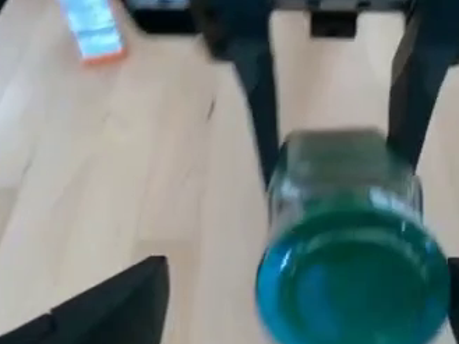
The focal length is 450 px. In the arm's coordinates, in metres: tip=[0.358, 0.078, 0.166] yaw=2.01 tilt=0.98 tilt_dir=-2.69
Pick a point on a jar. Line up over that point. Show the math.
Jar: pixel (355, 270)
Where the gripper would land: (310, 277)
Error right in the image ~ 0.008 m
Error up in the image ~ -0.006 m
Image right, in the arm's axes = (cos(yaw), sin(yaw)) = (cos(2.01), sin(2.01)) = (-0.425, 0.905)
Image up, in the arm's axes = (-sin(yaw), cos(yaw)) = (-0.905, -0.425)
Move = error right * image right + error up * image up = 0.008 * (-0.425, 0.905) + (-0.006) * (-0.905, -0.425) = (0.002, 0.010) m
Goal = tip + move = (0.358, 0.078) + (0.002, 0.010) = (0.360, 0.088) m
Distance to move = sqrt(0.002**2 + 0.010**2) = 0.010 m
Already lined up (within 0.02 m)? 0.010 < 0.02, so yes
